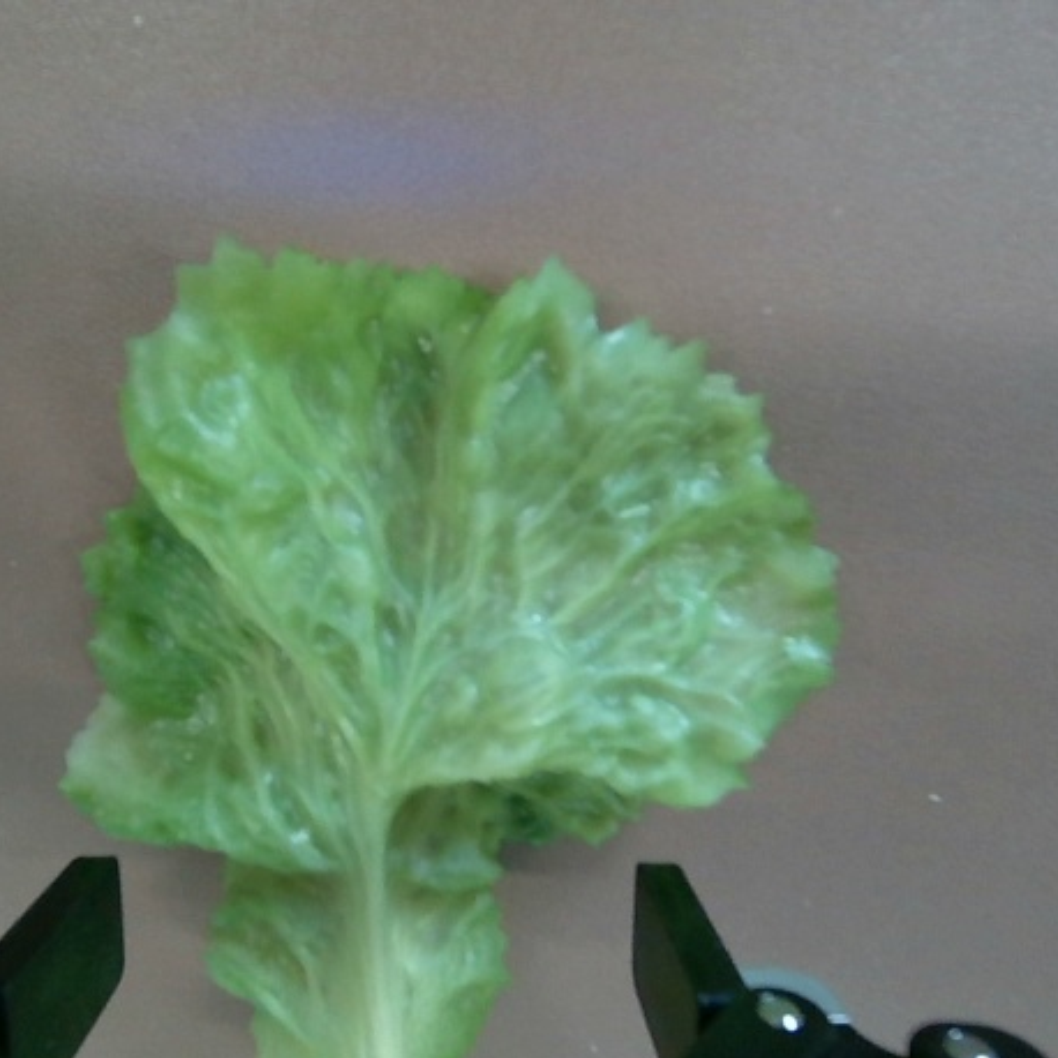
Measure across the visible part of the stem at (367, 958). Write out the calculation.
Physical span ≈ 1.1 cm
Edge pixels: (332, 961), (395, 956)
Span in pixels = √((395 − 332)² + (961 − 956)²) = 63 px
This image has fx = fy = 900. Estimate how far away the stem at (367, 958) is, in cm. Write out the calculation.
Distance from the camera = focal length × physical span / span in pixels = 900 × 1.1 / 63 = 15.7 cm
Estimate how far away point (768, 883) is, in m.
0.174
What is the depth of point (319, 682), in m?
0.133
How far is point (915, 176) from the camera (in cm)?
12.3
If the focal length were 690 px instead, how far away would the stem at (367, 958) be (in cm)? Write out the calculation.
Distance from the camera = focal length × physical span / span in pixels = 690 × 1.1 / 63 = 12.0 cm
